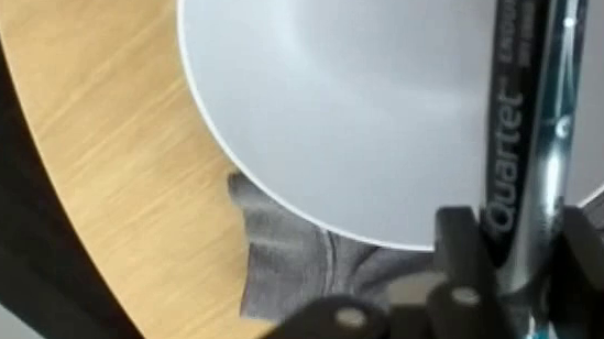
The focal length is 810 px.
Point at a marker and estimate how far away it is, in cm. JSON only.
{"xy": [538, 15], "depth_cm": 13.1}
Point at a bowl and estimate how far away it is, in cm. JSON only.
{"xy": [355, 25], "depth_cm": 32.8}
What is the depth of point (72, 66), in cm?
35.1
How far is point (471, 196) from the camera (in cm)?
33.2
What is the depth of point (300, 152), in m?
0.323
